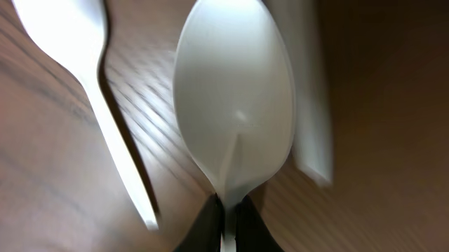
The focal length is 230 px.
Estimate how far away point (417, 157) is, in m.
0.13
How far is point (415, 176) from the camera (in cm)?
14.0
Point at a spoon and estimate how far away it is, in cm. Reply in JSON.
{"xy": [234, 87], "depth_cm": 10.9}
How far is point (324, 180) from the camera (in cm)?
14.2
